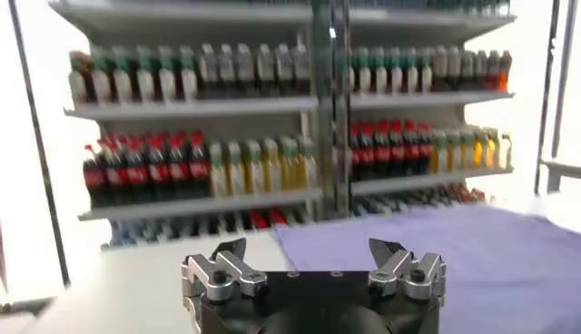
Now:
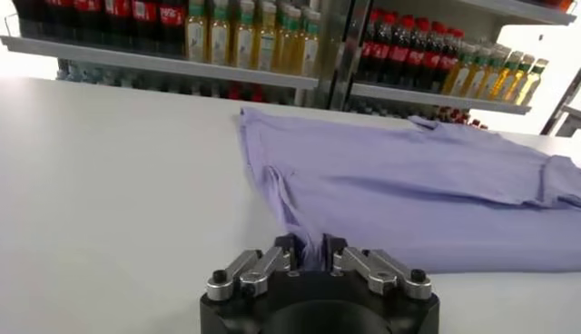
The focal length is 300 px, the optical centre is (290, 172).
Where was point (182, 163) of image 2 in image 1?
hidden
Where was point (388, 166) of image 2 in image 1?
hidden
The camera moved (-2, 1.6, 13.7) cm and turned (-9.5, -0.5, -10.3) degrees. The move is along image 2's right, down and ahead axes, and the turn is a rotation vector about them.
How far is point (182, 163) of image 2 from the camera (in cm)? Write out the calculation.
Match in image 1: hidden, so can't triangulate
Depth by eye ≈ 29.6 cm
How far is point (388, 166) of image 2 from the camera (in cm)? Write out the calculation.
Match in image 1: hidden, so can't triangulate
Depth by eye ≈ 36.8 cm
